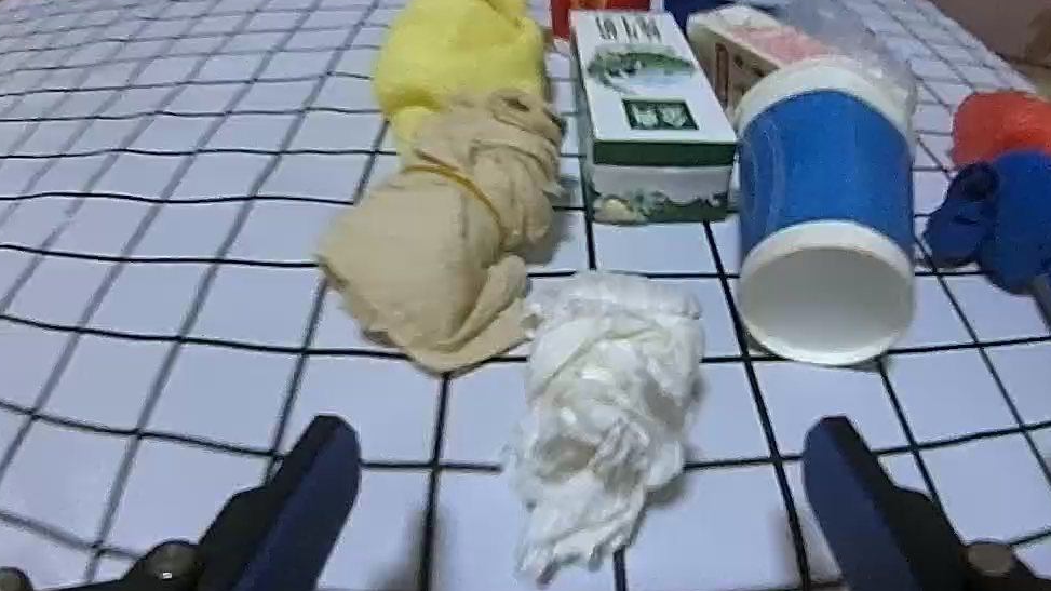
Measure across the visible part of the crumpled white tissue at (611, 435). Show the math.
Physical size ≈ 4.0 cm
Opposite edges: (521, 417), (688, 451)
Size in the image = √((688 − 521)² + (451 − 417)²) = 170 px
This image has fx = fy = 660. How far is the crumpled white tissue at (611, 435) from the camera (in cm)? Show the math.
Distance = focal length × physical size / size in the image = 660 × 4.0 / 170 = 15.5 cm
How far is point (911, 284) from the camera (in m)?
0.17
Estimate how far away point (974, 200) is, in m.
0.23
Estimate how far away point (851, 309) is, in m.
0.18
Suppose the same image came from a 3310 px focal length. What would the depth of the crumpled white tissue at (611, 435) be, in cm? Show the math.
Distance = focal length × physical size / size in the image = 3310 × 4.0 / 170 = 77.9 cm
